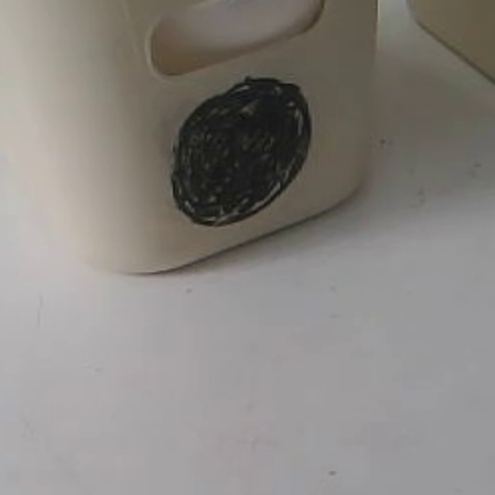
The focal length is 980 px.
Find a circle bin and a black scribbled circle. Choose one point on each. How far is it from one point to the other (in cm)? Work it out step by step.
Circle bin: at (162, 154), depth ≈ 40.8 cm
Black scribbled circle: at (241, 148), depth ≈ 42.0 cm
Gap in the image plane ≈ 3.5 cm
Depth gap = 42.0 − 40.8 = 1.2 cm
Straight-line distance = √(gap in the image plane² + depth gap²) = √(3.5² + 1.2²) = 3.7 cm
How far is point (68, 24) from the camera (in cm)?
36.6
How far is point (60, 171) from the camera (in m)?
0.43
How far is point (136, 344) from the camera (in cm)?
41.3
